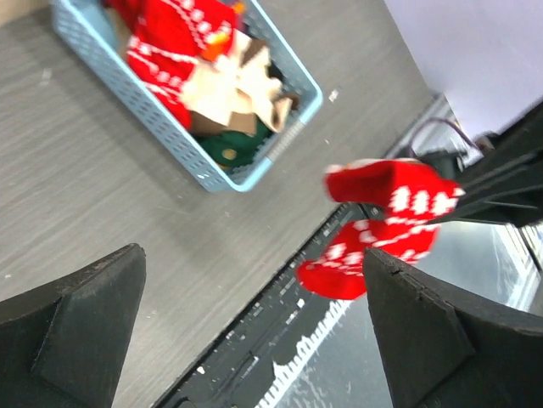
The spot at pixel (x=249, y=393): how much farther than the spot at pixel (x=427, y=372)?
39.9 cm
The spot at pixel (x=540, y=42) is how far from the camera?
68.6 cm
What distance separates the spot at pixel (x=89, y=384) from the camera?
9.8 cm
